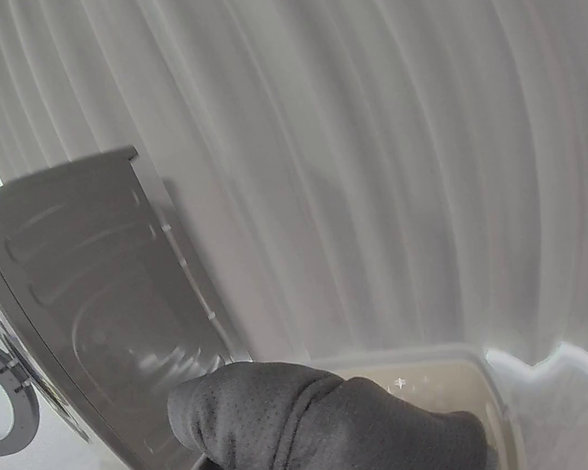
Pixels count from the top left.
(1) Would point x=89, y=127 be farther from the viewpoint than point x=9, y=372?
Solution: yes
(2) I'd like the distance from the camera to point x=240, y=288.
Solution: 0.828 m
(3) camera to point x=147, y=238 distance pls
Solution: 0.571 m
(4) What distance separates point x=240, y=288 from point x=300, y=315?
Solution: 0.201 m
(5) please estimate depth for point x=300, y=315
Solution: 0.758 m
(6) Between point x=89, y=127 and point x=241, y=284, what's the distance?
Solution: 0.707 m
